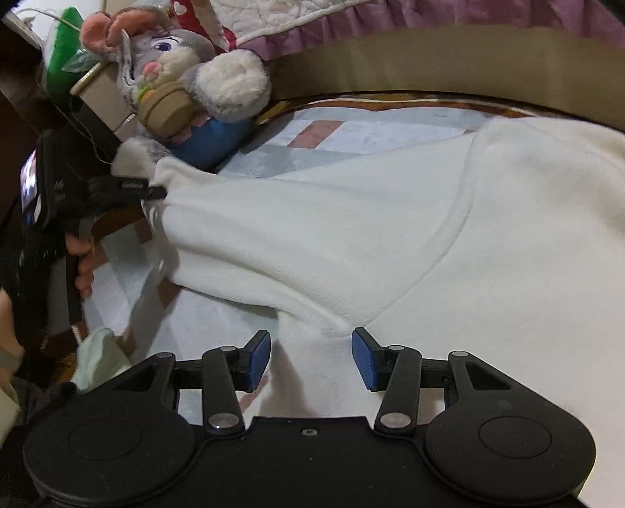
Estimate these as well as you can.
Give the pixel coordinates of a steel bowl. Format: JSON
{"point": null}
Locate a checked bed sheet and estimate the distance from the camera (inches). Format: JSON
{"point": [332, 144], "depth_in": 12.8}
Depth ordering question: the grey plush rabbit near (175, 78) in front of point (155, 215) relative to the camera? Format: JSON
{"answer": false}
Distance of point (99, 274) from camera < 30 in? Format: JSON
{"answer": true}
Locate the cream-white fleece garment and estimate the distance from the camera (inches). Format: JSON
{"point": [410, 234], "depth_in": 7.2}
